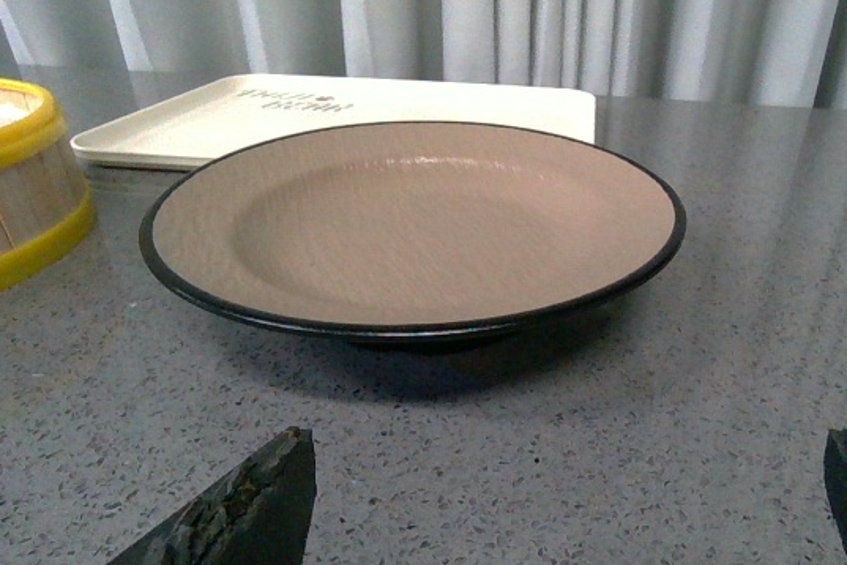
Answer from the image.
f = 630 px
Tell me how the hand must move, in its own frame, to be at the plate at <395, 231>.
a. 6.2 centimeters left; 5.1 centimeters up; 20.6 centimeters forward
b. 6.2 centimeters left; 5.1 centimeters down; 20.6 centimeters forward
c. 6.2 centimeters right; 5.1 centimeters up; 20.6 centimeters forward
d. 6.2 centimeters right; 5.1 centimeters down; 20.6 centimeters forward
b

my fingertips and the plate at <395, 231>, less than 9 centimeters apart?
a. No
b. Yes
a

